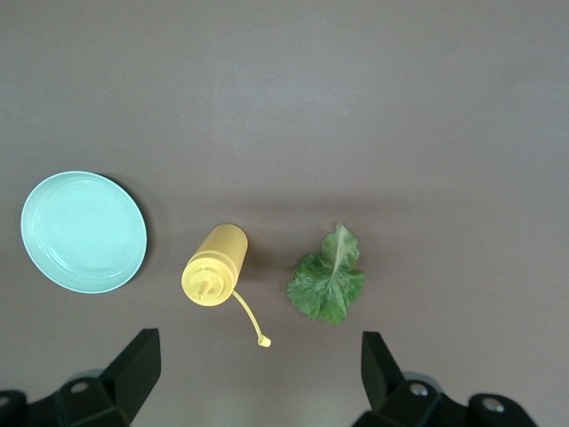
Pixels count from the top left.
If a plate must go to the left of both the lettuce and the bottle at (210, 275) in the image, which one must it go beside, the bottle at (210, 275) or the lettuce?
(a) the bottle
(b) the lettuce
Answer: (a)
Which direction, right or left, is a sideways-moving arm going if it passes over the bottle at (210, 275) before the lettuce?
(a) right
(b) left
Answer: (a)
